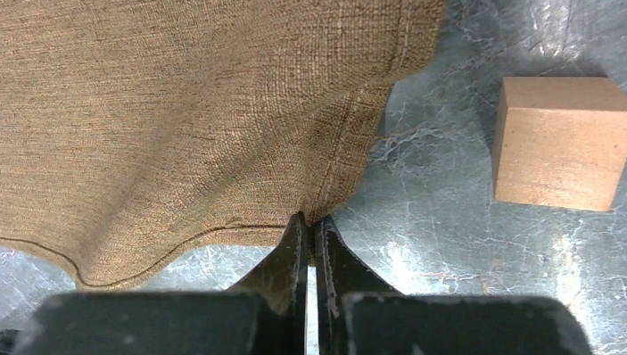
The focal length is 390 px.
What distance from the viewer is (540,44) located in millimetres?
98

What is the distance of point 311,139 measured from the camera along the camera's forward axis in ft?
0.434

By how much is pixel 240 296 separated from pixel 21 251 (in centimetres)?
29.1

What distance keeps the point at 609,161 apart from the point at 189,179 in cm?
13.0

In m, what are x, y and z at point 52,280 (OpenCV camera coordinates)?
(-0.177, 0.070, 0.261)

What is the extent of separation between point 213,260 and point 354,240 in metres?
0.076

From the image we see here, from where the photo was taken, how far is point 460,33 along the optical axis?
10.3 cm

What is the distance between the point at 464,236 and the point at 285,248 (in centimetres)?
6.6

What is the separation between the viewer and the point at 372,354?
0.102 ft

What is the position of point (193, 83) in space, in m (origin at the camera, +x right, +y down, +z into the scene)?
(-0.043, -0.034, 0.140)

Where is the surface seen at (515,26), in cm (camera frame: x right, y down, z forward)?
(5.2, -3.9, 9.8)

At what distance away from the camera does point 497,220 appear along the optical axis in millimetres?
126

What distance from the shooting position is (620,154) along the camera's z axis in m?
0.082

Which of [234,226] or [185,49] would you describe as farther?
[234,226]

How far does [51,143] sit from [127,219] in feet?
0.180

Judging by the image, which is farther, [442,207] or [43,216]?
[43,216]

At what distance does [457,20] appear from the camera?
10.2cm

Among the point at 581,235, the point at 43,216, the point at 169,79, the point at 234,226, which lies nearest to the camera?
the point at 581,235

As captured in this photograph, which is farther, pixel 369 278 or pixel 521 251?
pixel 521 251

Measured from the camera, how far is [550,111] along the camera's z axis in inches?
3.23

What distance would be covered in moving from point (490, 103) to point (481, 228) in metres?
0.044

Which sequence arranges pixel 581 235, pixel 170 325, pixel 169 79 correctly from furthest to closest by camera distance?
pixel 169 79 > pixel 581 235 > pixel 170 325

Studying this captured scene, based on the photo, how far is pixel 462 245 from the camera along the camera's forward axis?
136mm
